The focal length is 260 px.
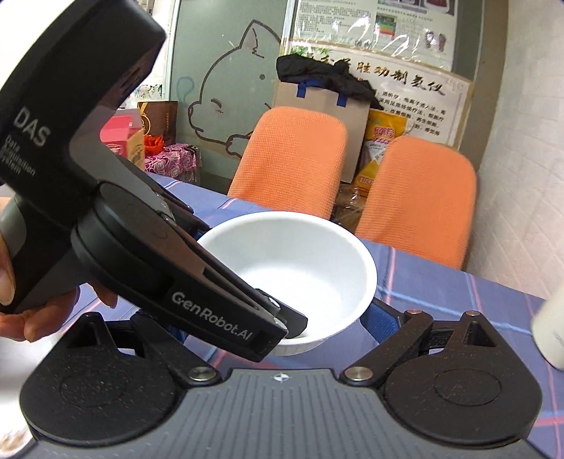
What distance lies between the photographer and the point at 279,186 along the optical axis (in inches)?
35.23

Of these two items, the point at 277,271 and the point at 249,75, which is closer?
the point at 277,271

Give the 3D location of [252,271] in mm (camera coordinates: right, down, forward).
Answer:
(-20, 29, 181)

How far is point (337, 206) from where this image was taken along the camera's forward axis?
1.073m

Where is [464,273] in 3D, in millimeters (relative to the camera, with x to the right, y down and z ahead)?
(328, 78, 396)

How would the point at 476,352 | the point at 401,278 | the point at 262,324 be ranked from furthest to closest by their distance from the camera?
1. the point at 401,278
2. the point at 262,324
3. the point at 476,352

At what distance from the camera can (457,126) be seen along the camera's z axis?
3.252 ft

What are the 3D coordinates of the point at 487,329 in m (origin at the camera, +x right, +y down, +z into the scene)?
(0.072, 0.035, 0.068)

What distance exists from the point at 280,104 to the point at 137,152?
0.796 m

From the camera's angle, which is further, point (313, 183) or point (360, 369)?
point (313, 183)

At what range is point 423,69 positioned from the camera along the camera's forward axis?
93.2cm

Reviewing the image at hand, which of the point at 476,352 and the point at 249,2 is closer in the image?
the point at 476,352

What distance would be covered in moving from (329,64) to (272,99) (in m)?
0.403

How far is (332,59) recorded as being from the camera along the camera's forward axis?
108.9 centimetres

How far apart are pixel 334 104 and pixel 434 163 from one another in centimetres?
49.5

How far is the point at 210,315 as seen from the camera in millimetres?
81

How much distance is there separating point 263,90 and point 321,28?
1.544 feet

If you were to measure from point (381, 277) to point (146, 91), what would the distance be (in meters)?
1.962

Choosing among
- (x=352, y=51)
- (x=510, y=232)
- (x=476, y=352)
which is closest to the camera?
(x=476, y=352)

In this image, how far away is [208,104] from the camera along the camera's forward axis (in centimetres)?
149.4

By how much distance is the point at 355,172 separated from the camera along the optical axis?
1139mm

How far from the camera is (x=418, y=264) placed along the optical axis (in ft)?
1.332

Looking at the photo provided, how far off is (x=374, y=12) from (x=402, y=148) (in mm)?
760
